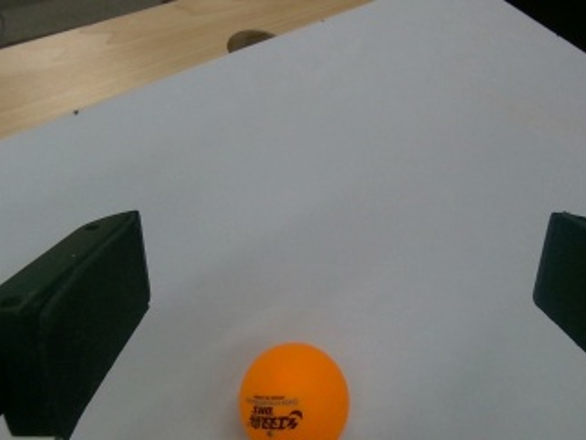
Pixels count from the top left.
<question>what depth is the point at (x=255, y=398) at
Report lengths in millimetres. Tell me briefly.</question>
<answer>The estimated depth of the point at (x=255, y=398) from the camera is 133 mm.</answer>
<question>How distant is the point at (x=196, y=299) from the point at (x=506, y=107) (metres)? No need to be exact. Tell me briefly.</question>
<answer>The distance from the point at (x=506, y=107) to the point at (x=196, y=299) is 0.26 m.</answer>
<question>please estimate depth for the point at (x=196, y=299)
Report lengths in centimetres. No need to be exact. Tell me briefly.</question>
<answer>The range from the camera to the point at (x=196, y=299) is 18 cm.</answer>
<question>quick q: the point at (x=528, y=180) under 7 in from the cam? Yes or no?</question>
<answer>no</answer>
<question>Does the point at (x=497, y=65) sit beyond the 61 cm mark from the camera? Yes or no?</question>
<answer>no</answer>
